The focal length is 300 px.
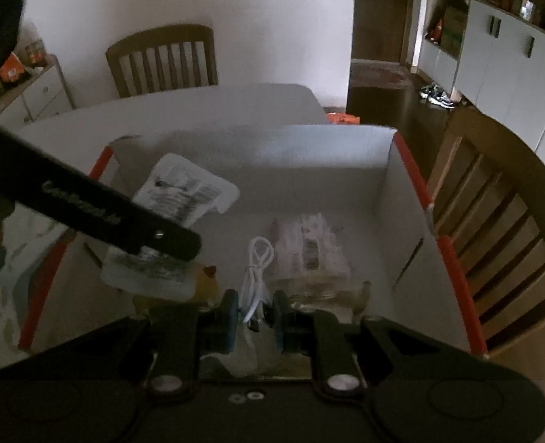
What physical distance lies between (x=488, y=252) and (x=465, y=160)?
1.395 m

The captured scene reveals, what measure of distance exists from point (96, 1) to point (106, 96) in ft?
1.523

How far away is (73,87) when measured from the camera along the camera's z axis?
41.99 inches

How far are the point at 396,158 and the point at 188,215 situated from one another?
0.183 m

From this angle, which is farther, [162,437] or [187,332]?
[187,332]

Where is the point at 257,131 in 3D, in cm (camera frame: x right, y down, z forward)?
(-1.2, -7.9, 25.5)

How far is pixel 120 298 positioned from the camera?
259 millimetres

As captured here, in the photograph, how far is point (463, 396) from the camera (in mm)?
45

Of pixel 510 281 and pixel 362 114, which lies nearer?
pixel 510 281

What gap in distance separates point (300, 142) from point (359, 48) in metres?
2.820

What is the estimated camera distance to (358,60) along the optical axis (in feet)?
8.307

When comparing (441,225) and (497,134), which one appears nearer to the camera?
(497,134)

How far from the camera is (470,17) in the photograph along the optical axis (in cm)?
143.7

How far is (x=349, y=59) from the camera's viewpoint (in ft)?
3.676

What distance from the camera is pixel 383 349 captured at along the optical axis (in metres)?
0.068

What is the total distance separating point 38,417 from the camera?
3.2 centimetres

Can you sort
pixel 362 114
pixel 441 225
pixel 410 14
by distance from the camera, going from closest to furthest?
pixel 441 225
pixel 362 114
pixel 410 14

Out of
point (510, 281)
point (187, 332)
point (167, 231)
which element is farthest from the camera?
point (510, 281)

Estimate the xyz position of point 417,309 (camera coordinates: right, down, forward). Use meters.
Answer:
(0.113, 0.067, 0.207)

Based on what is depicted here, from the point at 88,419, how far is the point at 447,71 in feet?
9.040

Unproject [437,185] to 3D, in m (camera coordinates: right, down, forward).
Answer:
(0.384, -0.085, 0.621)

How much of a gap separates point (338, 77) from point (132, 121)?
0.991 meters

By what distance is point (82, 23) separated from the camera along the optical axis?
2.789ft
